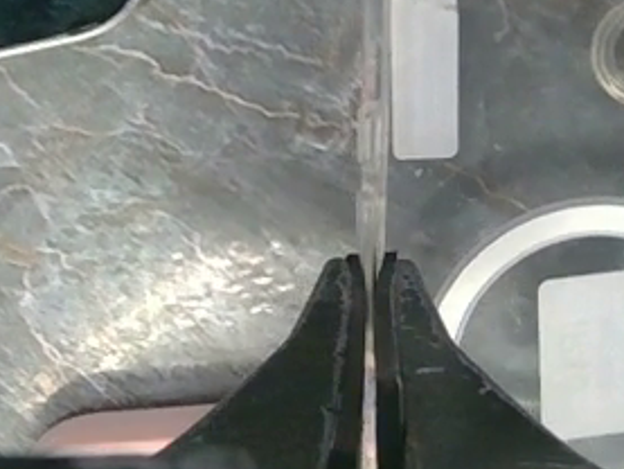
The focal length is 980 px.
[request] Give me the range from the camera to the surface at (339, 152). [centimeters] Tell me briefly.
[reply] Looks like 15.6 cm.
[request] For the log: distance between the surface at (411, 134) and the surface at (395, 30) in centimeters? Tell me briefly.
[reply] roughly 1.7 cm
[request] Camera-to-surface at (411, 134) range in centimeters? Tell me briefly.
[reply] Looks like 15.6 cm.
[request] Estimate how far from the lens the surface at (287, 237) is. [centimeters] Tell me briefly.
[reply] Estimated at 16.3 cm.
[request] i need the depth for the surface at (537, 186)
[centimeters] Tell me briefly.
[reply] Roughly 16.1 cm.
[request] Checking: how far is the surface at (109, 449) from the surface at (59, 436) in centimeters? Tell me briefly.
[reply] It's about 0.9 cm.
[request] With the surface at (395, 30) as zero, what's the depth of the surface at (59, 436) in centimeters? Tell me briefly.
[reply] Around 3.0 cm deeper.
